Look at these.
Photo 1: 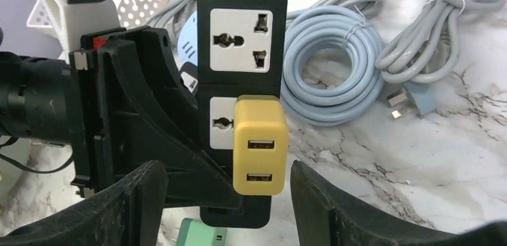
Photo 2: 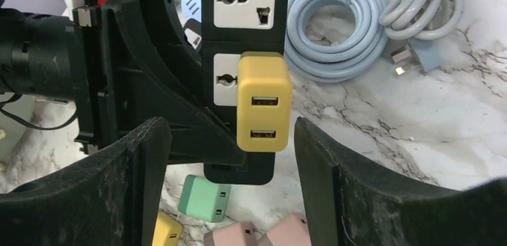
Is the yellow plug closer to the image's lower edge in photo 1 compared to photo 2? Yes.
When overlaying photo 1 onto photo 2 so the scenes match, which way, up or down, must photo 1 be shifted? Up.
